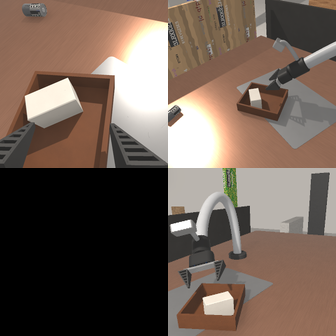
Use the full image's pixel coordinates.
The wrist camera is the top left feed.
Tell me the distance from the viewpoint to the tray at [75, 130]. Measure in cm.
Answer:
19.8
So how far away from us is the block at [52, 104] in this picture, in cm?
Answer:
17.2
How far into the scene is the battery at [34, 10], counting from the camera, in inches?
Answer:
14.3
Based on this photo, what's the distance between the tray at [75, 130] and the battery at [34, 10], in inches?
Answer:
13.4
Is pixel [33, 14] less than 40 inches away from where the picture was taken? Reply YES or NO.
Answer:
YES
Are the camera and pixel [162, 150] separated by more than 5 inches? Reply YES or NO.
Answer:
YES
